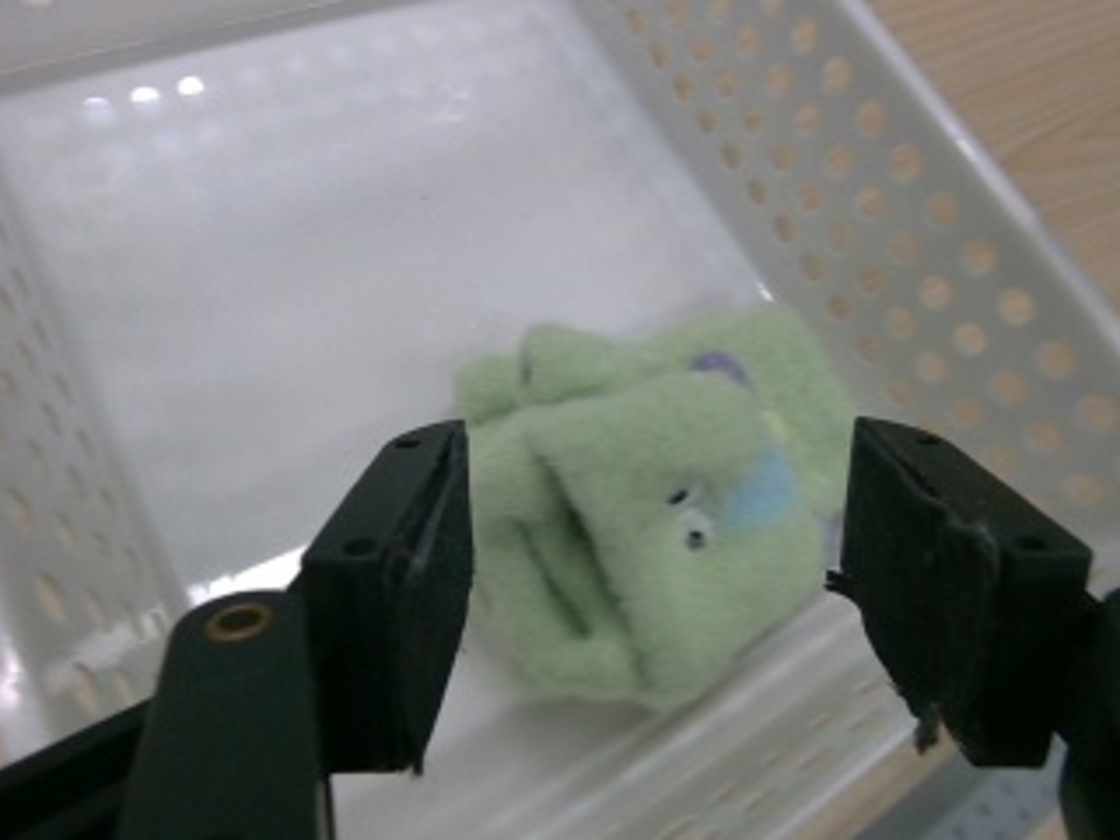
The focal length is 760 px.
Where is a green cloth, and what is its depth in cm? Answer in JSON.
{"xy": [659, 449], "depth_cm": 15.2}
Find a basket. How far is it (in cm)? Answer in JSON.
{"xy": [229, 208], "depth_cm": 21.7}
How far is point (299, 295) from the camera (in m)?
0.212
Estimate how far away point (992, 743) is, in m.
0.073
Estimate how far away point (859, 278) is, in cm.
22.2
